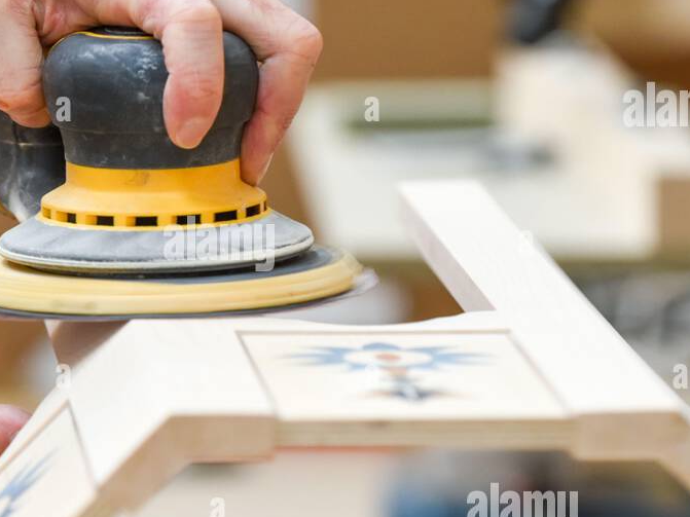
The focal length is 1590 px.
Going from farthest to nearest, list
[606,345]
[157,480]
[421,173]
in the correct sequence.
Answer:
[421,173]
[606,345]
[157,480]

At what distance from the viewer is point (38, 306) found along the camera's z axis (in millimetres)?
669

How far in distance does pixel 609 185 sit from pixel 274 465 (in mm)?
864

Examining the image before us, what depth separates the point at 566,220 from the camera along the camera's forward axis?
2083 mm

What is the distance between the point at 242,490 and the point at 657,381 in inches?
80.9

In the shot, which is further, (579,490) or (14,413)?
(579,490)

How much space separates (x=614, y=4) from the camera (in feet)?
9.61

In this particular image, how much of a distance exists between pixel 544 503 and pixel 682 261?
60cm

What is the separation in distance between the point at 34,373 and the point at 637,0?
1.28 meters

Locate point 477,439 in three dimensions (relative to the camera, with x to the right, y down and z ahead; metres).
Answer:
(0.05, 0.06, 0.57)

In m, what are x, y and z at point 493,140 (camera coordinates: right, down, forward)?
(0.23, -0.18, 2.51)

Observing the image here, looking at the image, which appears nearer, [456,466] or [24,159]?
[24,159]

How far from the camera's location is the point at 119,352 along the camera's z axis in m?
0.64

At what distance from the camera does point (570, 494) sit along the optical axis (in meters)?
2.40

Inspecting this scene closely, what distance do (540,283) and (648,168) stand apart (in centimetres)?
127

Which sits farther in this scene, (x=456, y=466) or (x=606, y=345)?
(x=456, y=466)

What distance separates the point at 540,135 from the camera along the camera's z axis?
8.38 ft

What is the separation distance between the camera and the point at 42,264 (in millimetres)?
686

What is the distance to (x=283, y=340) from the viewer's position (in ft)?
2.11

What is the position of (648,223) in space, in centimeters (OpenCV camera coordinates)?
(37, -4, 198)

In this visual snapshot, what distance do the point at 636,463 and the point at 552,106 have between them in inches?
26.7

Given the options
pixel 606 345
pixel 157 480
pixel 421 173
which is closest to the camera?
pixel 157 480

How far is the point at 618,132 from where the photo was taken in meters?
2.21
